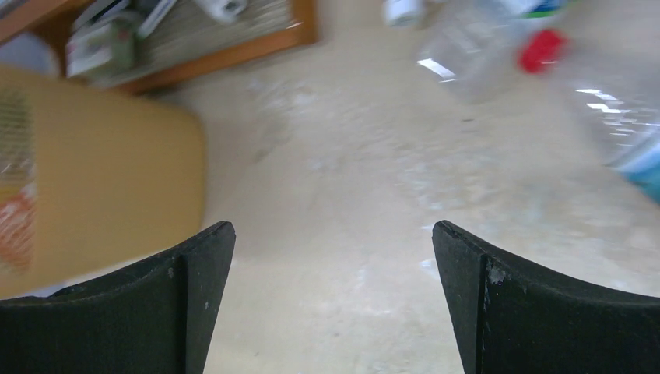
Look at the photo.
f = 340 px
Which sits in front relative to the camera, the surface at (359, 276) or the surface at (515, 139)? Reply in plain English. Pretty sure it's the surface at (515, 139).
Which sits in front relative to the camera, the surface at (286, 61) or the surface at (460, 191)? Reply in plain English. Pretty sure it's the surface at (460, 191).
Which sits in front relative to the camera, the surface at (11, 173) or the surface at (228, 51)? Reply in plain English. Pretty sure it's the surface at (11, 173).
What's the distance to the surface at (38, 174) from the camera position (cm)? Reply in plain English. I'd say 28.4 centimetres.
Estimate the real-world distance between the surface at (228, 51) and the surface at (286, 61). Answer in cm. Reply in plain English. Looks like 7.5 centimetres.
